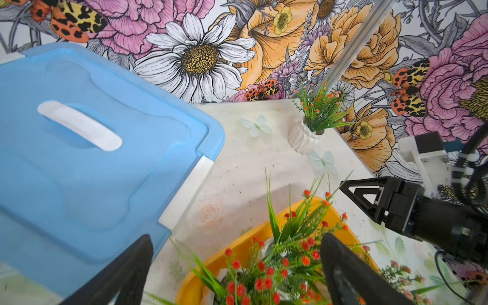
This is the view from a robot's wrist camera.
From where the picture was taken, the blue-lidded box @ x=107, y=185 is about seven inches away.
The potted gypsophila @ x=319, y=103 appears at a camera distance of nineteen inches.
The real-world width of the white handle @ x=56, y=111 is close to one inch.
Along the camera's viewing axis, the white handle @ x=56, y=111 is nine inches out.
